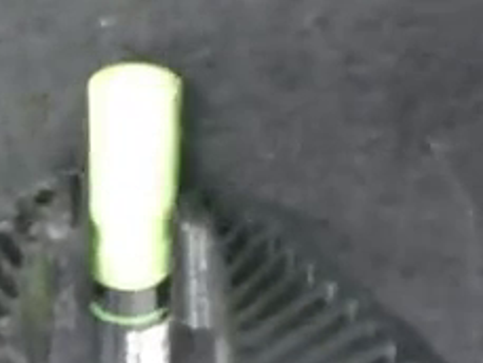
Could you tell me the width of the green cap in centimeters? Answer in JSON.
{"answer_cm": 1.1}
In this picture, how far from the camera is the green cap in centimeters? Answer in JSON.
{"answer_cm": 11.1}
Along whichever side is longest, how long is the green cap in centimeters? Answer in JSON.
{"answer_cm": 2.8}
